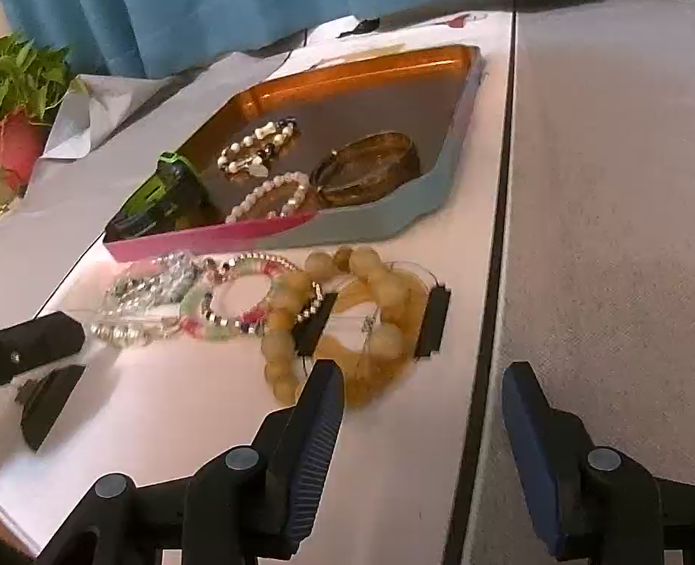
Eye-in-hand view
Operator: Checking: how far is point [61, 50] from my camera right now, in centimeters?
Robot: 65.0cm.
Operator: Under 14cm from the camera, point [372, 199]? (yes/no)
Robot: No.
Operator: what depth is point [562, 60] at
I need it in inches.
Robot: 11.7in.
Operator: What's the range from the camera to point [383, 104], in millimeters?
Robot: 337mm.
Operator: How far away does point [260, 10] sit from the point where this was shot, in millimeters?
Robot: 581mm.
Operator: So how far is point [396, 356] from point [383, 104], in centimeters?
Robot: 24.8cm.
